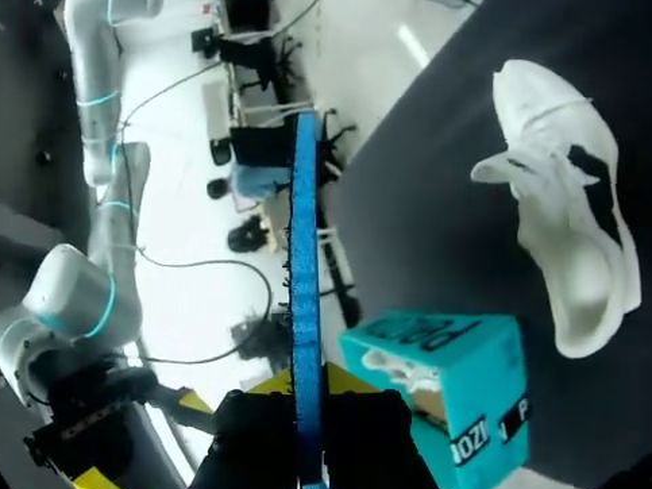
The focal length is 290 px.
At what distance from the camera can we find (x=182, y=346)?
272.8 centimetres

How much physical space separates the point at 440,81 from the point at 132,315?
559 mm

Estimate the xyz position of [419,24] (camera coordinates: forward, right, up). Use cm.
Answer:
(111.3, 49.7, 115.9)

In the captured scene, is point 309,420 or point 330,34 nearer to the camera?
point 309,420

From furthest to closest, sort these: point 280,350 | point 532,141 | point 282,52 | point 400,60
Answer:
point 282,52 → point 280,350 → point 400,60 → point 532,141

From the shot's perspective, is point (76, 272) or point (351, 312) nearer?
point (76, 272)

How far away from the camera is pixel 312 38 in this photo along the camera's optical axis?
7.513 ft

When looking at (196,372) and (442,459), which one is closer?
(442,459)

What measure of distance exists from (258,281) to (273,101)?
7.226 ft

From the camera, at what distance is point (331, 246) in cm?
330.3

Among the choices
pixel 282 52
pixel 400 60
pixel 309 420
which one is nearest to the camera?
pixel 309 420

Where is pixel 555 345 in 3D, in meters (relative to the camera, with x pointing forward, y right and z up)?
(0.264, 0.300, -0.125)

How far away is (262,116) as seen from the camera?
2.96 metres

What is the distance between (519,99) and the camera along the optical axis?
19.8 centimetres

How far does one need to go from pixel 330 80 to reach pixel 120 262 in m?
2.44

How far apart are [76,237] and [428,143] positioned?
3.40 meters

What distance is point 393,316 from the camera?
62.9cm

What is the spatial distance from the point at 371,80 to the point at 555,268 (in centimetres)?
189.3

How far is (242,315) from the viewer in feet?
9.65

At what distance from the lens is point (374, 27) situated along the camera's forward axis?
1445 millimetres

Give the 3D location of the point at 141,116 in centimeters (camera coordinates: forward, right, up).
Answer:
(298.3, -247.0, 176.4)

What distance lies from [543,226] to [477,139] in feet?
0.67

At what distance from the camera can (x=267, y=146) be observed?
2046 millimetres
